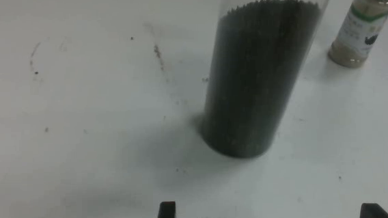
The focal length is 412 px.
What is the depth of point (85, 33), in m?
0.42
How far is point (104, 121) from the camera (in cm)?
34.9
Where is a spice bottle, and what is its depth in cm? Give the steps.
Location: (362, 19)
Edge pixels: (349, 9), (383, 25)
Span in pixels = √((383 - 349)² + (25 - 9)²) = 38 px
True span ≈ 3.5 cm
Depth = focal length · true span / span in pixels = 412 · 3.5 / 38 = 37.9 cm
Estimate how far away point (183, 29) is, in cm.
44.4
